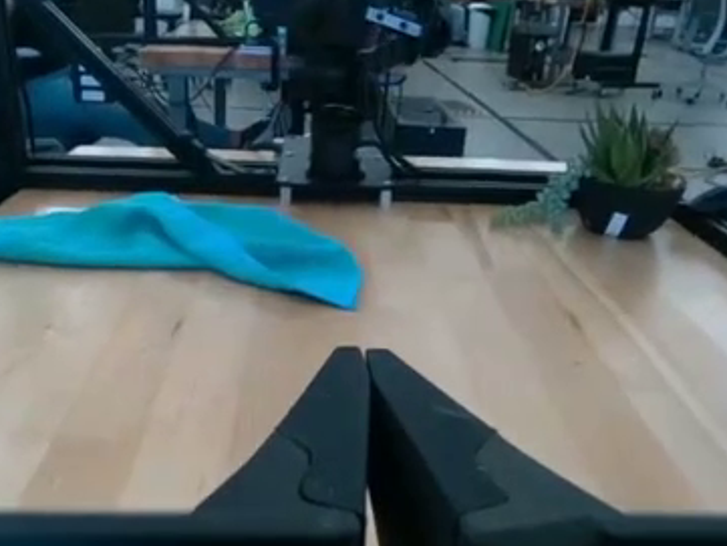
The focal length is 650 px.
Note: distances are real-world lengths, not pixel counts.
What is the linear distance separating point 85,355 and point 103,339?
2.2 cm

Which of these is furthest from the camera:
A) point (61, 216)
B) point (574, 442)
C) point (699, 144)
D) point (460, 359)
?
point (699, 144)

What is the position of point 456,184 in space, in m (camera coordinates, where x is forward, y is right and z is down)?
(0.734, 0.100, -0.097)

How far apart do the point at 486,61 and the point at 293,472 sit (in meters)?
5.19

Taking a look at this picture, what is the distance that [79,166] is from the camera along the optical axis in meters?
0.73

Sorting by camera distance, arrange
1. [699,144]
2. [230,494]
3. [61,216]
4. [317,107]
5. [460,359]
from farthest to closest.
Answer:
[699,144], [317,107], [61,216], [460,359], [230,494]

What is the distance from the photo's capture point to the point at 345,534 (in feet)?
0.12

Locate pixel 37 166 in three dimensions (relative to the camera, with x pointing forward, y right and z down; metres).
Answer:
(0.710, -0.368, -0.121)

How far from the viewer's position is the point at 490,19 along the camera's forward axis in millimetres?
4825

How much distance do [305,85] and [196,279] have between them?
0.26 m

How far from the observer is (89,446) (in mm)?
326

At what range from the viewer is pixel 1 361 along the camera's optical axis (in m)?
0.39

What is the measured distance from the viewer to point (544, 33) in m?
4.80

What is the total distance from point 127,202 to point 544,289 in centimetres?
35.6

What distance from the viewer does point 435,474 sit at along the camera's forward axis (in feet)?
0.22

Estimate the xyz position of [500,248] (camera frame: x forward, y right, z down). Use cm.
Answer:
(61.3, 12.4, -2.2)

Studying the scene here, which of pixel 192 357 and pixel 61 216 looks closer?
pixel 192 357

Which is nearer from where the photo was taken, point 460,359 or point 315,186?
point 460,359

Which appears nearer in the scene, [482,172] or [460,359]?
[460,359]

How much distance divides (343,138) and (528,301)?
0.933ft

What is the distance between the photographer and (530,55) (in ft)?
15.97

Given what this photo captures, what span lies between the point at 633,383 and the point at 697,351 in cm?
7.6

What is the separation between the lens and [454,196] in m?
0.73
